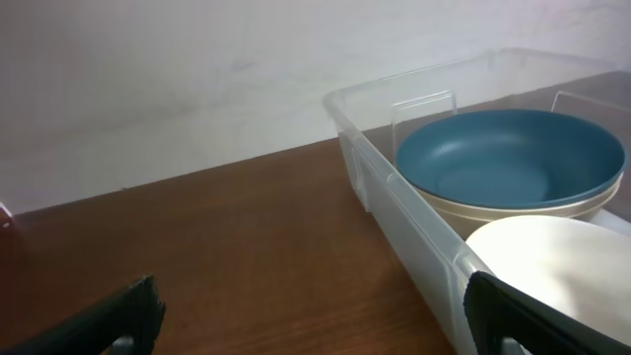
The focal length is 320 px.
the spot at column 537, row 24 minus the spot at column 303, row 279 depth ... 25.3 cm.
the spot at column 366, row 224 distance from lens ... 38.9 cm.
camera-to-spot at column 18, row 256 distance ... 48.6 cm.
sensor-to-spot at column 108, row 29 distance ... 50.2 cm.
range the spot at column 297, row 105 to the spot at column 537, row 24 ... 47.0 cm.
